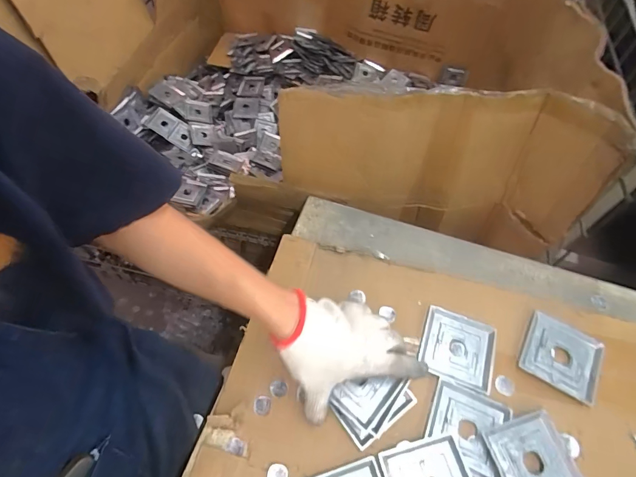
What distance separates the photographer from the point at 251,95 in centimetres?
137.5

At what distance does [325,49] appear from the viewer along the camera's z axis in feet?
4.563

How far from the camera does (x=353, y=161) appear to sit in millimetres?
717

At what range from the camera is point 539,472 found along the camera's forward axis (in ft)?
1.477

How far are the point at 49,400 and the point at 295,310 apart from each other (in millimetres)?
228

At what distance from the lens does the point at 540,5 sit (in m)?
1.057

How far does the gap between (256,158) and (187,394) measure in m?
0.820

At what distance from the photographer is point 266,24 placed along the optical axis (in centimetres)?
163.8

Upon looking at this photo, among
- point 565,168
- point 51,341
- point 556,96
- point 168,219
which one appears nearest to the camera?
point 51,341

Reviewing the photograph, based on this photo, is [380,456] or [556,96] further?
[556,96]

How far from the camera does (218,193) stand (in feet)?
3.344

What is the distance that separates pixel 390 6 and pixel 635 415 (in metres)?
1.234

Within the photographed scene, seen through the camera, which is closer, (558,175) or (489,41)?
(558,175)

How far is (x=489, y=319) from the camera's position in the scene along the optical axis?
1.776 feet

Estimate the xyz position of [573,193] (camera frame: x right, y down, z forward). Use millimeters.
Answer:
(425, -76, 656)

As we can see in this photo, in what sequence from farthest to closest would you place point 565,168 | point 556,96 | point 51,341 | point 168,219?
point 565,168 > point 556,96 > point 168,219 > point 51,341

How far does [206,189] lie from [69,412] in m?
0.766

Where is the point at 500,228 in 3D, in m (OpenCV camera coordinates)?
(0.362, -0.021, 0.780)

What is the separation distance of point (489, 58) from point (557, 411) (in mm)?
1093

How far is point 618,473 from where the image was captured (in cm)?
46.3

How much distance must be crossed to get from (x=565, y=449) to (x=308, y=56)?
1311mm

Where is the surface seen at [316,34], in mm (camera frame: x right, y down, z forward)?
(-9, -751, 1369)
